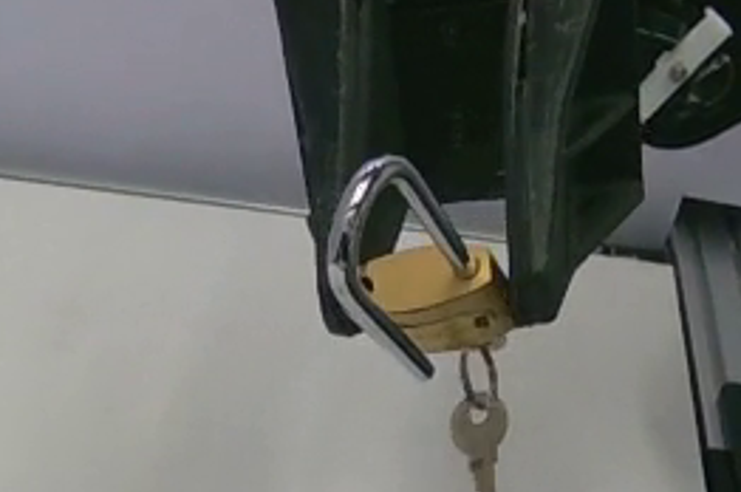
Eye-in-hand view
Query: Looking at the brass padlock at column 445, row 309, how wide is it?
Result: 0.024 metres
